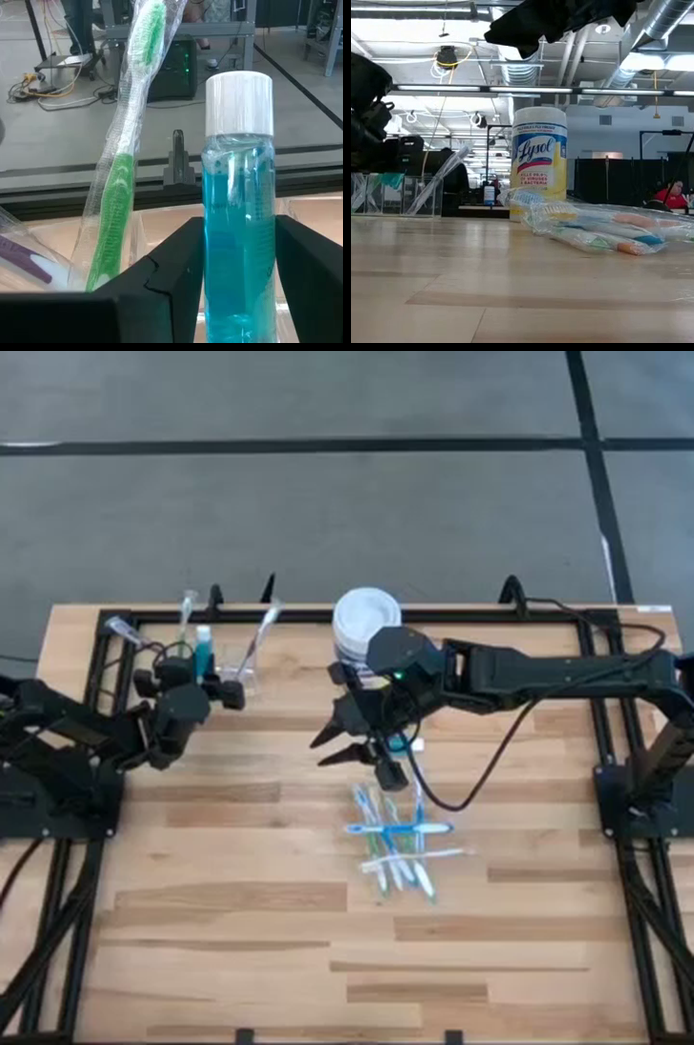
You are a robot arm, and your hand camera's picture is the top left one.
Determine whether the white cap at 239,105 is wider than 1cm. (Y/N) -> Y
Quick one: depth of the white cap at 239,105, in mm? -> Approximately 93mm
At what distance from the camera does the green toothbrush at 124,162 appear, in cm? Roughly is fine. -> Approximately 13cm
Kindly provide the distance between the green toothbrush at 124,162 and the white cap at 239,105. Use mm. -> Approximately 57mm
